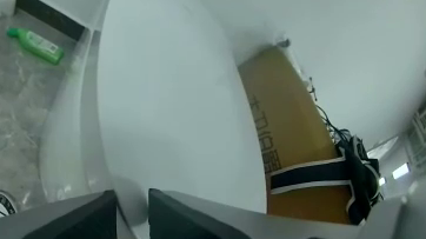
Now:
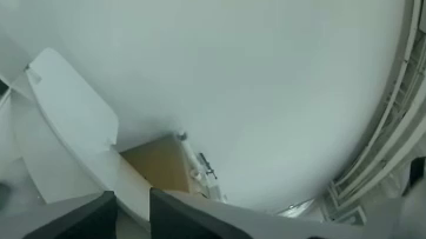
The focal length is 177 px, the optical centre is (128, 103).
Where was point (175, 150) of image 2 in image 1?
[283, 60]
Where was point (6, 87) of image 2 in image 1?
[84, 30]
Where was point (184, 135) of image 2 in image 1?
[287, 41]
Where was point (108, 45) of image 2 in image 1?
out of view
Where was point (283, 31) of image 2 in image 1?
out of view
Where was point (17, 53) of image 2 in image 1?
out of view
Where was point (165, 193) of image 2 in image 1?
on the gripper
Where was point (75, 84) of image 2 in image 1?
out of view
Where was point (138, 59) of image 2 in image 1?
out of view
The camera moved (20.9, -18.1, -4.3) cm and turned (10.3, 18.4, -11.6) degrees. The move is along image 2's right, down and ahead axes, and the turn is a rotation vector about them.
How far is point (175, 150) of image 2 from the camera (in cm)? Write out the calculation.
Same point in image 1: (283, 60)
Lens distortion: too large to triangulate
Depth by eye ≈ 86.9 cm
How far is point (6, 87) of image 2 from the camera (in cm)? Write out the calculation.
Same point in image 1: (84, 30)
Lens distortion: too large to triangulate
Depth by eye ≈ 76.4 cm
